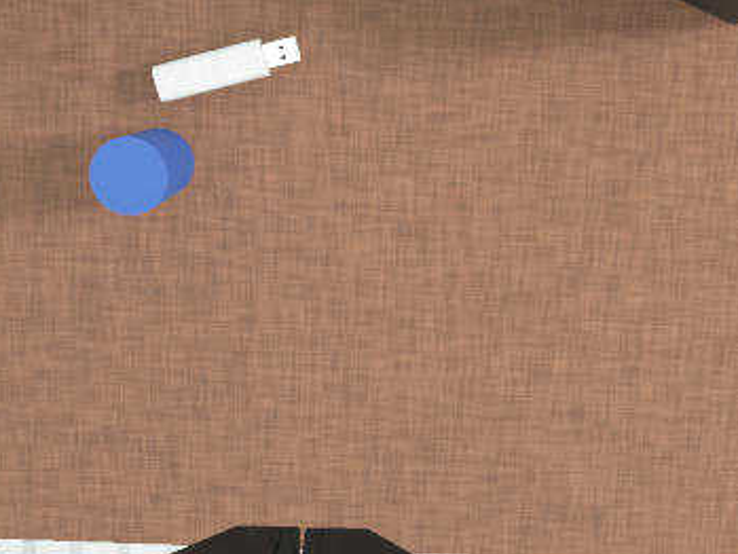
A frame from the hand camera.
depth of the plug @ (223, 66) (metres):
0.37
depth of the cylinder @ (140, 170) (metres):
0.34
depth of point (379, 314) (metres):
0.40
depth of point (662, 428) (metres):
0.40
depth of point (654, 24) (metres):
0.38
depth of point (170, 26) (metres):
0.38
